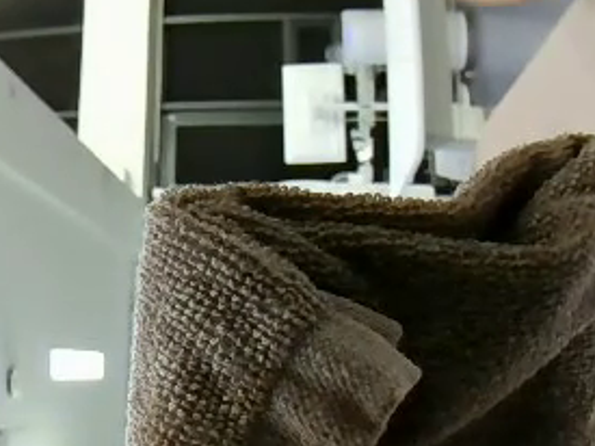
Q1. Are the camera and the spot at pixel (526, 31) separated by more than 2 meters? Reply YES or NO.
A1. YES.

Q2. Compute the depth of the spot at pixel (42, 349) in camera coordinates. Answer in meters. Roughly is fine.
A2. Approx. 3.96 meters.

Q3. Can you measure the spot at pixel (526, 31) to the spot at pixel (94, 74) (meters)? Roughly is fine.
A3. Approx. 3.24 meters.

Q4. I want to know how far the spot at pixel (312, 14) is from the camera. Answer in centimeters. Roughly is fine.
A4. Approx. 567 centimeters.

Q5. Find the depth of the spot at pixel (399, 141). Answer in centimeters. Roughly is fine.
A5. Approx. 215 centimeters.

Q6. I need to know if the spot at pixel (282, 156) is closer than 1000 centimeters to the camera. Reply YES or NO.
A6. YES.

